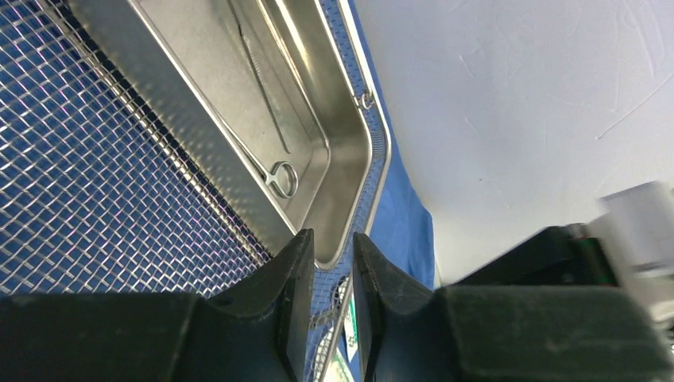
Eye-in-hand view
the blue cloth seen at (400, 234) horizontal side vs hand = right
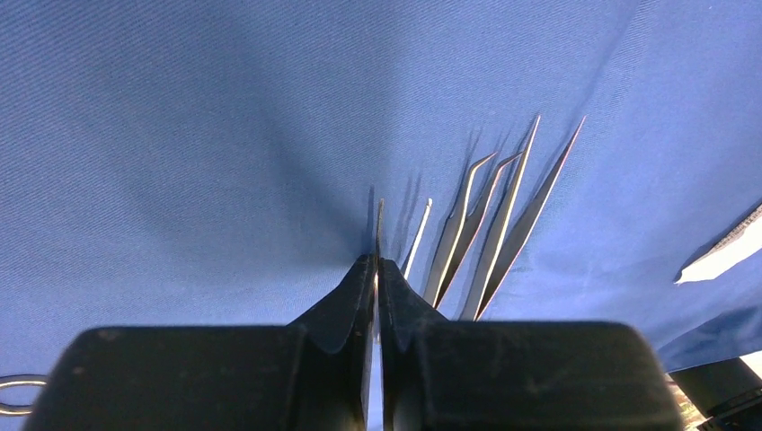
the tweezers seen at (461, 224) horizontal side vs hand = right
